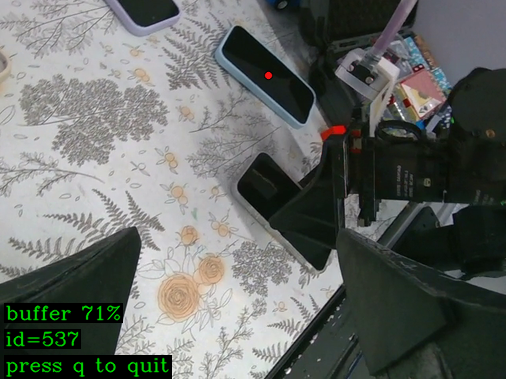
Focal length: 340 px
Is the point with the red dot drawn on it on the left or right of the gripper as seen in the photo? right
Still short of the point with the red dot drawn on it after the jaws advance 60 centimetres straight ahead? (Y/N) N
